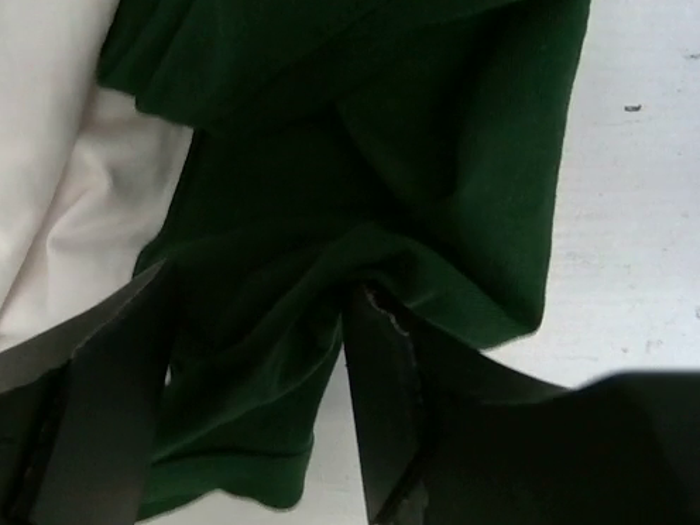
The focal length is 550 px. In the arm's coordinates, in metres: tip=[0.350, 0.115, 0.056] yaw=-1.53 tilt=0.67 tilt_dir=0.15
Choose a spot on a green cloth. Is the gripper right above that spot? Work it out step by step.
Green cloth: pixel (361, 35)
Spot straight below the gripper: (259, 274)
Gap right in the picture ~ 0.025 m
Gap up in the picture ~ 0.061 m
Picture right, in the arm's axes = (cos(yaw), sin(yaw)) = (cos(-1.53), sin(-1.53)) = (0.041, -0.999)
Picture up, in the arm's axes = (-sin(yaw), cos(yaw)) = (0.999, 0.041)
Move = gap right * picture right + gap up * picture up = 0.025 * (0.041, -0.999) + 0.061 * (0.999, 0.041) = (0.062, -0.022) m
Goal = tip + move = (0.350, 0.115) + (0.062, -0.022) = (0.412, 0.093) m
Length of the move = sqrt(0.062**2 + (-0.022)**2) = 0.066 m
Lined up (within 0.02 m)? 0.066 >= 0.02, so no
